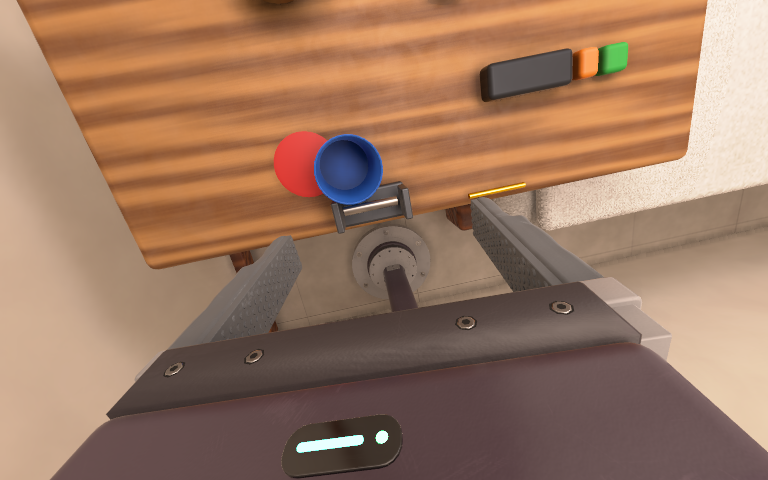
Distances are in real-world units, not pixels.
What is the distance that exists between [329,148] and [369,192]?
0.112m

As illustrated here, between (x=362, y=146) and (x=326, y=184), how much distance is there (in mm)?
80

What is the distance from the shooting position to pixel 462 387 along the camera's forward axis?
5.1 centimetres

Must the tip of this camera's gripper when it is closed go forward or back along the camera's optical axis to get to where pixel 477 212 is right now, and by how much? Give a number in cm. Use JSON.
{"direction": "back", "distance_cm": 2.3}

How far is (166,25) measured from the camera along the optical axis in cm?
41.3

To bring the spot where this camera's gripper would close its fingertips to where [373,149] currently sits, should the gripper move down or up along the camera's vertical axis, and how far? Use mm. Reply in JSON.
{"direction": "up", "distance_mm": 120}

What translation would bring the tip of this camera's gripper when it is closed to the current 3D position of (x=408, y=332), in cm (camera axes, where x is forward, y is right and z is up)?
(-11.8, 0.7, -2.4)

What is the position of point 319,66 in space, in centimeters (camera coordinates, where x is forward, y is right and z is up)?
(44.5, -9.6, 25.9)

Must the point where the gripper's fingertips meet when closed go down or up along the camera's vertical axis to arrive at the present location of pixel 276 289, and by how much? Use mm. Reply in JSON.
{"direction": "down", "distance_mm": 28}

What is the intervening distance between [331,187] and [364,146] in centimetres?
8.6

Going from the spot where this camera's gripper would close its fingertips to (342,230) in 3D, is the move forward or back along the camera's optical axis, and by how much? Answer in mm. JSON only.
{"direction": "forward", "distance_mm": 281}

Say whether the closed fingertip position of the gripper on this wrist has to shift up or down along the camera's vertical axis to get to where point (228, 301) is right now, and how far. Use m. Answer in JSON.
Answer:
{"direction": "down", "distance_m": 0.028}

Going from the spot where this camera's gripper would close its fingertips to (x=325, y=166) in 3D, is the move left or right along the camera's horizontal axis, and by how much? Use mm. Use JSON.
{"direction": "left", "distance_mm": 93}

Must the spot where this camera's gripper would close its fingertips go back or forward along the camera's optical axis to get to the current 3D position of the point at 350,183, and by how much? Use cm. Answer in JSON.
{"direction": "forward", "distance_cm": 31.1}

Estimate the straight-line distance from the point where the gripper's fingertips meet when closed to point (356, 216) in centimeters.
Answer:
32.8

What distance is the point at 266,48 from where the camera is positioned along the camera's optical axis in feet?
1.417

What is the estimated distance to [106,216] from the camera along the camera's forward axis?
27.40 inches

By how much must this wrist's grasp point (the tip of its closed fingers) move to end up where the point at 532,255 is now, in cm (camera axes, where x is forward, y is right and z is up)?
(-7.8, 5.4, -0.8)

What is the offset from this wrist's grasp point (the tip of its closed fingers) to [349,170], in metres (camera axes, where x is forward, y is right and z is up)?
(0.304, -0.056, 0.111)

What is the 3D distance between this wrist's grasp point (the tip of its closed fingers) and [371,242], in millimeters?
1128
